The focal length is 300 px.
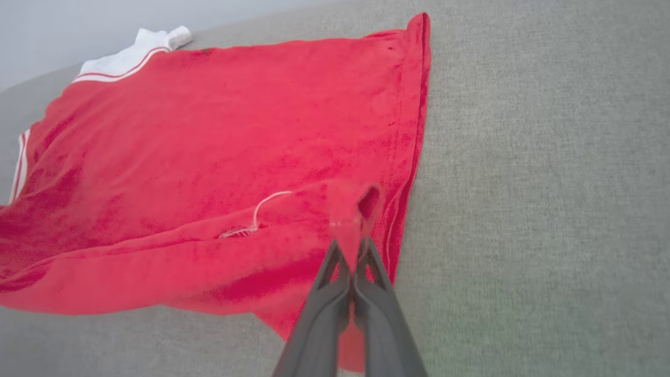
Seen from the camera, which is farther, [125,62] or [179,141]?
[125,62]

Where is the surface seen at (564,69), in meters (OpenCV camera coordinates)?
(0.160, -0.084, 0.200)

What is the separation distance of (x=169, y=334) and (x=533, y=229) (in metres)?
0.239

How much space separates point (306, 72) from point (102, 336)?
0.853 feet

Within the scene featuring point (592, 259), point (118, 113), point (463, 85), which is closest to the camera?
point (592, 259)

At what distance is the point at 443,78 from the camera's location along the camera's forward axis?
0.221 m

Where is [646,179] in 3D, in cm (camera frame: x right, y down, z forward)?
(17.8, -0.5, 15.8)

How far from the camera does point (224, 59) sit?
297 mm

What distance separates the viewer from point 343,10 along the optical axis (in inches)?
11.55

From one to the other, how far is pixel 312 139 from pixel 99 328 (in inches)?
8.65

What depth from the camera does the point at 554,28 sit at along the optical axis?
0.217 m

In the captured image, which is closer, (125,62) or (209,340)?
(209,340)

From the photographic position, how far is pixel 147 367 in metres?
0.201

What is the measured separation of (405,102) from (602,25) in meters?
0.162

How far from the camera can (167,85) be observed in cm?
30.4

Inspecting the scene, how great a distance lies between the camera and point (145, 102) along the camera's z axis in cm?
30.1

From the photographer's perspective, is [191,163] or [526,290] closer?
[526,290]

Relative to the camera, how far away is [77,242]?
0.804ft

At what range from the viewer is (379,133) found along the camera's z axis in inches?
8.05

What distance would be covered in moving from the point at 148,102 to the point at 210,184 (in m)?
0.140

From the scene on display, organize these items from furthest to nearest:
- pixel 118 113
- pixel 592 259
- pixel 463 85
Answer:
1. pixel 118 113
2. pixel 463 85
3. pixel 592 259

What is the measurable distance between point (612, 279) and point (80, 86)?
0.525 m

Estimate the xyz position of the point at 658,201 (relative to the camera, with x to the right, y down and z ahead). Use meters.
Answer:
(0.179, 0.007, 0.152)
